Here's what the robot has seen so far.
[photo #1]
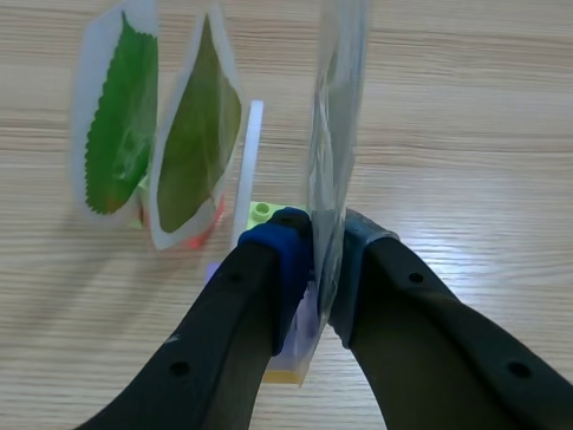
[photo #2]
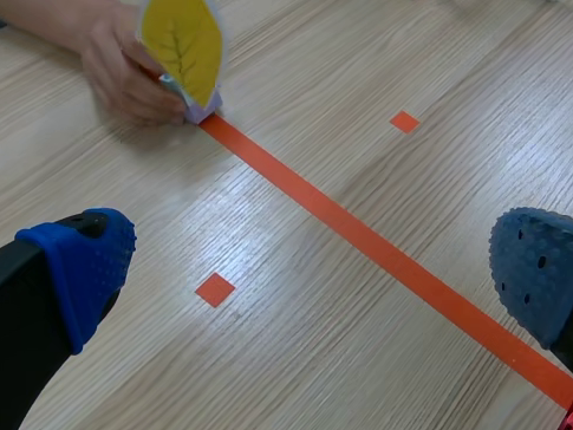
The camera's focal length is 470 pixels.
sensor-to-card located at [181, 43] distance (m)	0.313
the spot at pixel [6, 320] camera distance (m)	0.074
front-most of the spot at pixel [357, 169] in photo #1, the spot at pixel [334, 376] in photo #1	spot at pixel [334, 376] in photo #1
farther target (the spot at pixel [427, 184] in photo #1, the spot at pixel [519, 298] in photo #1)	spot at pixel [427, 184] in photo #1
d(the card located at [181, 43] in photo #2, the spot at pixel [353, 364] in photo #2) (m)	0.241
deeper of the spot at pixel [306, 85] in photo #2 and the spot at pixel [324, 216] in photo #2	spot at pixel [306, 85] in photo #2
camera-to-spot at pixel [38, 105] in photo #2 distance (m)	0.421
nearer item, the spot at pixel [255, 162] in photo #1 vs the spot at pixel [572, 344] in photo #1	spot at pixel [572, 344] in photo #1
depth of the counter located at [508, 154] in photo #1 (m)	0.322
